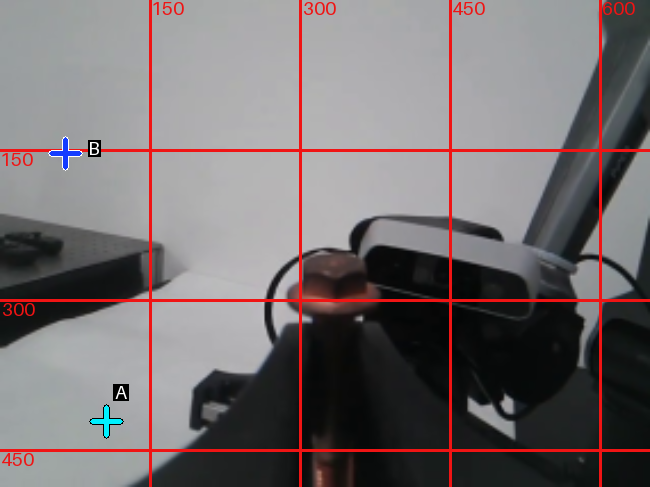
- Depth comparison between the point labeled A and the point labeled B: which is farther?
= point labeled B
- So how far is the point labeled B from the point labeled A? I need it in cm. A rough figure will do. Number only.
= 72
